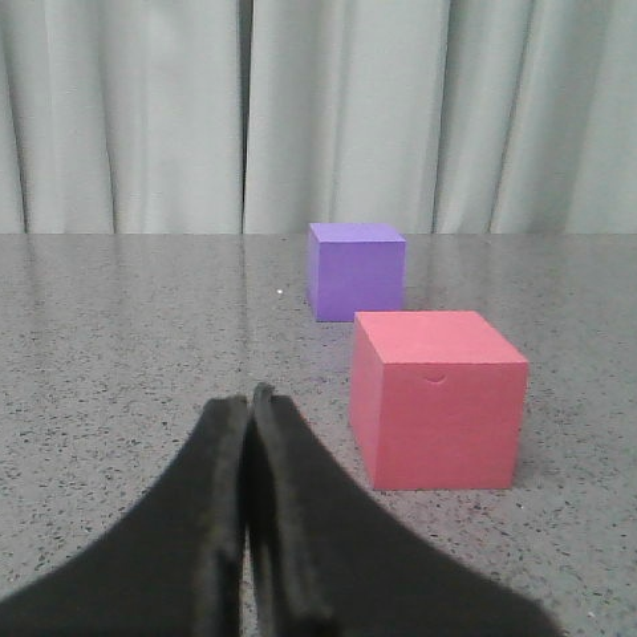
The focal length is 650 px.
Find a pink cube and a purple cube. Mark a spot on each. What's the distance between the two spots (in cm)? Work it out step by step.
Pink cube: pixel (437, 377), depth ≈ 27.1 cm
Purple cube: pixel (357, 259), depth ≈ 46.0 cm
Offset in the image plane ≈ 5.8 cm
Depth offset = 46.0 − 27.1 = 18.9 cm
Distance = √(offset in the image plane² + depth offset²) = √(5.8² + 18.9²) = 19.8 cm
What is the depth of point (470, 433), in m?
0.279
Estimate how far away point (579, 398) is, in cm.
36.9
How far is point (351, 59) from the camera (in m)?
0.665
